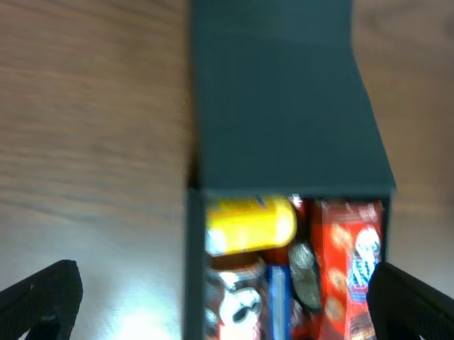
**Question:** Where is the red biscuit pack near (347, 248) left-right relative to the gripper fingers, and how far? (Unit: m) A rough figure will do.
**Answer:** 0.12 to the right

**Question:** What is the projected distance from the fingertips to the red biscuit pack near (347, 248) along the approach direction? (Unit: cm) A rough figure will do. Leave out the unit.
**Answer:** 16

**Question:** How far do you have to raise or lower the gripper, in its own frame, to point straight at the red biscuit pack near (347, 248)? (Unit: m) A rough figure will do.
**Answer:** 0.13 down

